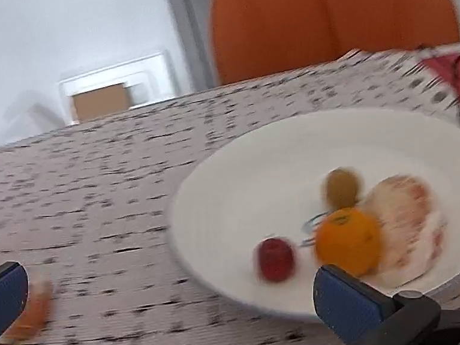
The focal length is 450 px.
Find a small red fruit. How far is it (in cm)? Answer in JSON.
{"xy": [276, 258], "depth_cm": 23.4}
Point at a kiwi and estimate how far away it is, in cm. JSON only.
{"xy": [342, 185], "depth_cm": 27.2}
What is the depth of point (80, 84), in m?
1.828
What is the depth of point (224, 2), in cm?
72.8
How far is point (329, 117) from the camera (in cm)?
33.0
